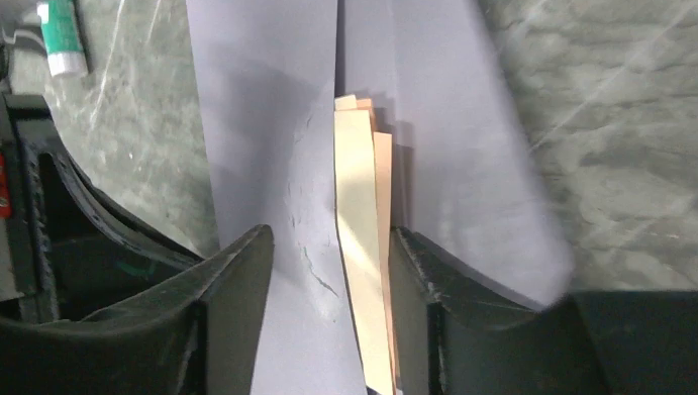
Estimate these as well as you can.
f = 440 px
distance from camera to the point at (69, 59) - 25.6 centimeters.
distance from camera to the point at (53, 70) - 25.7 centimeters.
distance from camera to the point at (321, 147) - 17.2 centimeters.
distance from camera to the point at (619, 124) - 11.6 centimeters.
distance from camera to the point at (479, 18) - 13.1 centimeters.
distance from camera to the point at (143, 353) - 5.8 centimeters.
